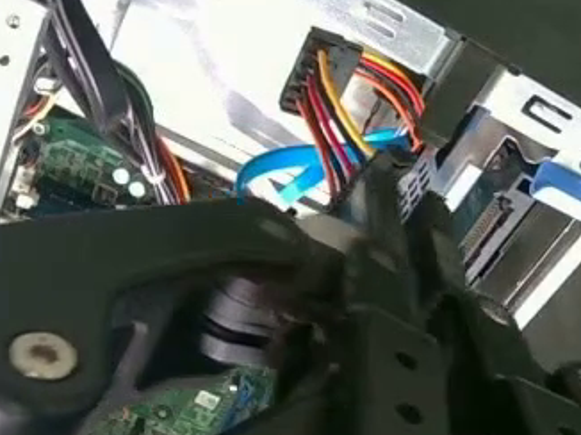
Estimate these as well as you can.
* **range to the surface at (143, 229):** 10 centimetres
* **estimated depth of the surface at (132, 350):** 10 centimetres
* **the surface at (182, 230) depth (from camera):** 10 centimetres
* **more remote of the surface at (155, 213) and the surface at (98, 330):** the surface at (155, 213)
* **the surface at (537, 428) depth (from camera):** 9 centimetres
* **the surface at (280, 337) camera distance:** 11 centimetres
